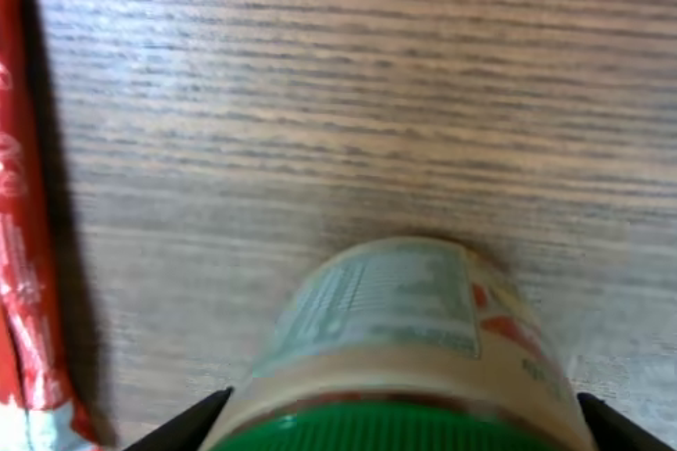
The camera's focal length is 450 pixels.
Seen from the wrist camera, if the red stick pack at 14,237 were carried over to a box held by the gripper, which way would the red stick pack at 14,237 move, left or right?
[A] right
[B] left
A
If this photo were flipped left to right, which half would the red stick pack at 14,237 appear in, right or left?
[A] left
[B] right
B
